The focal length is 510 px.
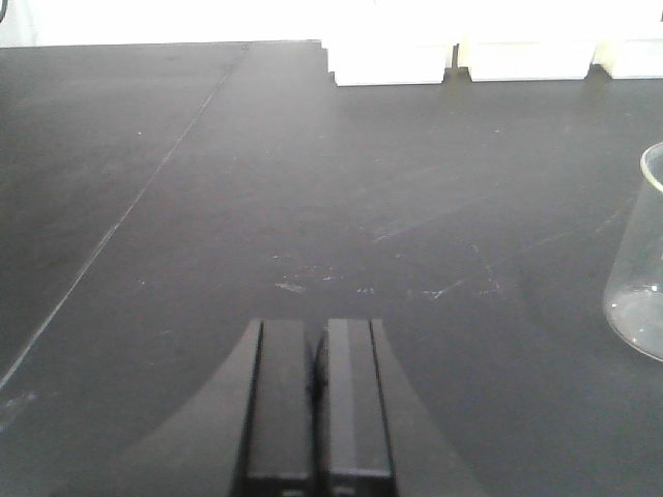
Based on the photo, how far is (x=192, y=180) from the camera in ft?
1.430

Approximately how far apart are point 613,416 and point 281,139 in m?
0.358

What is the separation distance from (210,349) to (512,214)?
9.08 inches

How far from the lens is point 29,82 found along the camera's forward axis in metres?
0.674

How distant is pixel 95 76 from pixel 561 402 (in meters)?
0.665

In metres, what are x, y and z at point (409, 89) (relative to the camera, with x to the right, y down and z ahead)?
(0.102, -0.155, 0.579)

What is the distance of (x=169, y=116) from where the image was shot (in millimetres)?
561

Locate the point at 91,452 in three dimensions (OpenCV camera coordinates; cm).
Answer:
(-10.0, 10.0, 22.7)

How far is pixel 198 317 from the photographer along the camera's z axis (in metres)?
0.296

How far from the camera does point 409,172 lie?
42.7 centimetres

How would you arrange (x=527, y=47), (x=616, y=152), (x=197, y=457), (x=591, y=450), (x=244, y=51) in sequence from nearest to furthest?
(x=197, y=457) → (x=591, y=450) → (x=616, y=152) → (x=527, y=47) → (x=244, y=51)

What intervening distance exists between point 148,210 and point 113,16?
558 millimetres

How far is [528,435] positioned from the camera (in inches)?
8.82

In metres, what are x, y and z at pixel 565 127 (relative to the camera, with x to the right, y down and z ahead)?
(0.229, -0.092, 0.480)

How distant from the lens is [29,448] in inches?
9.05

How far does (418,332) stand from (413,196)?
0.145 m

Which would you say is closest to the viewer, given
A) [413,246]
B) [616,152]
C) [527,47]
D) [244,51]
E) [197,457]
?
[197,457]

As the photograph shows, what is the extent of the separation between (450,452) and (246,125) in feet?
1.587

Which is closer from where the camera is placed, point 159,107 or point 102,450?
point 102,450

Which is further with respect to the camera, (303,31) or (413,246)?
(303,31)

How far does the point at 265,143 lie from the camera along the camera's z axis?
1.611 ft

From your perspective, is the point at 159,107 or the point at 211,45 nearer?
the point at 159,107

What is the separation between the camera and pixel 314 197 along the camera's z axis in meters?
0.402
